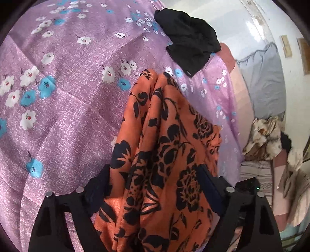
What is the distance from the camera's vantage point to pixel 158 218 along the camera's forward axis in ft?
0.270

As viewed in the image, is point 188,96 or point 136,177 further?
point 188,96

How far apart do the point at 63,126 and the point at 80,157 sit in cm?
3.4

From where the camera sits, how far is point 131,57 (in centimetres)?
17.6

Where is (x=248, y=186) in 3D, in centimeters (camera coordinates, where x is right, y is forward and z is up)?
(25.7, 22.4, -14.5)

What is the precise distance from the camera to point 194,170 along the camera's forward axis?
15.4cm

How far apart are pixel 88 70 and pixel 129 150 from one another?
0.111 m

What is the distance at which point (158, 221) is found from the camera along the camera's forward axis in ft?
0.264

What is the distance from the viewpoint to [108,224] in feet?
0.247

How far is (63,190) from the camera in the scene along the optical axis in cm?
7.4

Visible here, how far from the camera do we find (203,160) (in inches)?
7.07

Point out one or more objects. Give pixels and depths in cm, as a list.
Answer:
- crumpled black garment (188, 46): 26.7 cm
- purple flowered bedsheet (68, 97): 9.6 cm

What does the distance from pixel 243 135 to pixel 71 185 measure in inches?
33.45

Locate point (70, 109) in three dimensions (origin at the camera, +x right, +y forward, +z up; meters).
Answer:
(-0.085, 0.097, 0.023)

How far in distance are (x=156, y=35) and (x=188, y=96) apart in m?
0.203

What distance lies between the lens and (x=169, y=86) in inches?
5.98

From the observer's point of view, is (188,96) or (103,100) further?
(188,96)

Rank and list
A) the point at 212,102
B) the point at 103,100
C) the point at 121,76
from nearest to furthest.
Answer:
the point at 103,100, the point at 121,76, the point at 212,102
